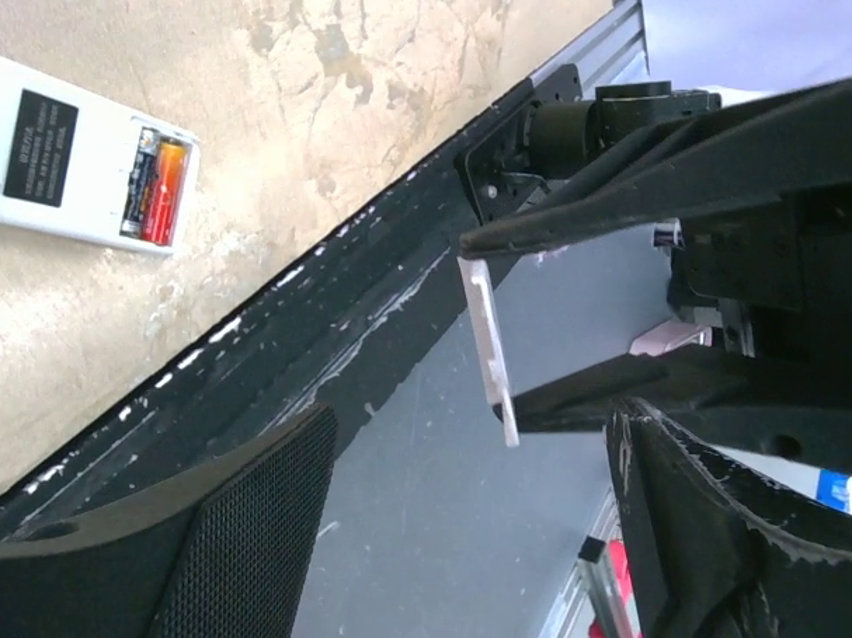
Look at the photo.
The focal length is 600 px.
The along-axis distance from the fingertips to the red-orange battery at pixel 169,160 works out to 13.1 centimeters.
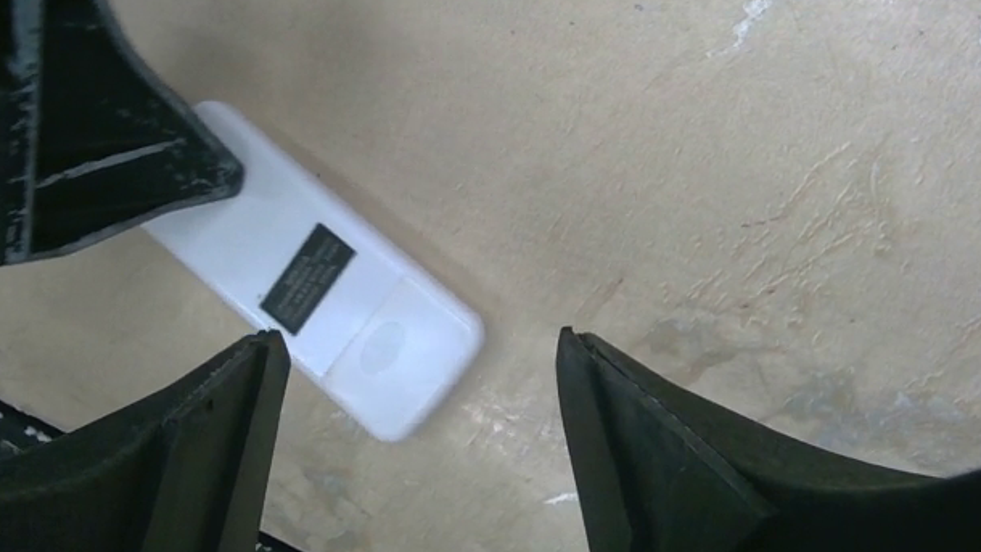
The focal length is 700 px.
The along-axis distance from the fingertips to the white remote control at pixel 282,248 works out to 7.3 centimeters.
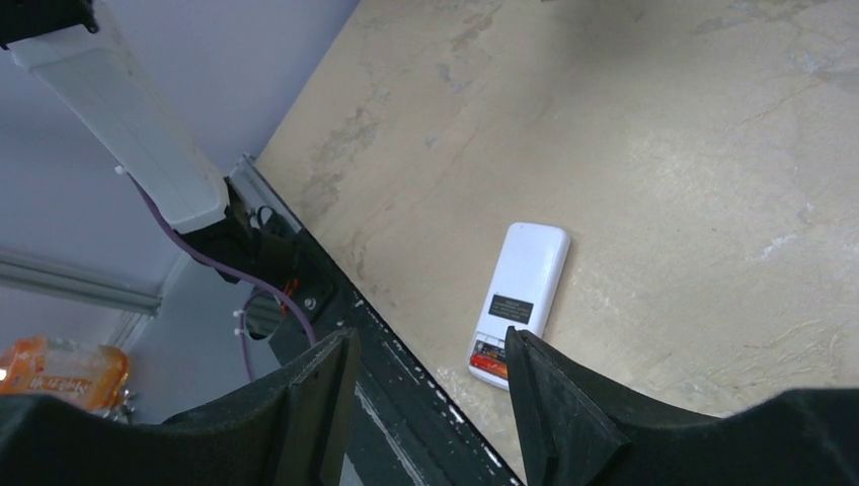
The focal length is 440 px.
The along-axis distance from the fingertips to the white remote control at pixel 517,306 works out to 12.3 centimeters.
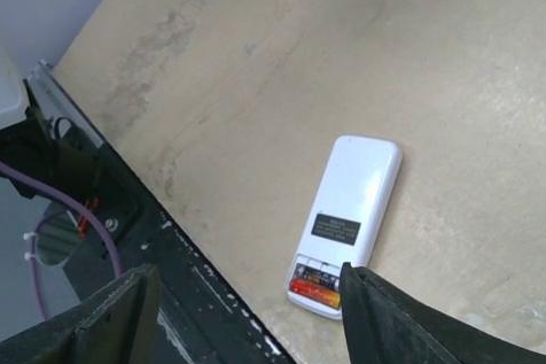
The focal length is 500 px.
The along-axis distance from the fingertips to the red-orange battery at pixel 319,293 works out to 9.9 centimeters.
